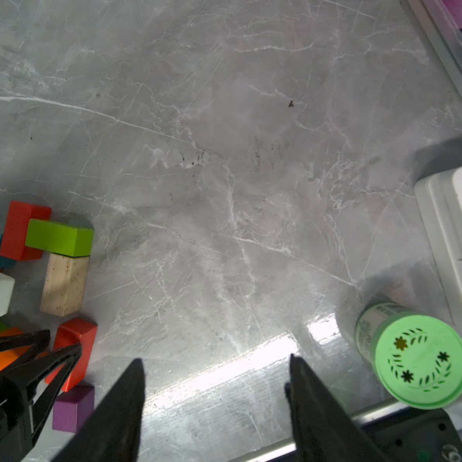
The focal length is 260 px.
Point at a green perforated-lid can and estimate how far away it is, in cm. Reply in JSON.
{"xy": [417, 359], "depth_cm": 20.4}
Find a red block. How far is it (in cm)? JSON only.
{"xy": [20, 232], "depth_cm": 29.1}
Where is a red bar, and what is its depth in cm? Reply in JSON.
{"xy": [84, 350], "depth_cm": 28.9}
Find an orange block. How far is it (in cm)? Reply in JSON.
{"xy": [6, 354], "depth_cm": 25.6}
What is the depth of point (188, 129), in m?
0.295
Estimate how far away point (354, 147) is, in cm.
26.6
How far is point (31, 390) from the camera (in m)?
0.207
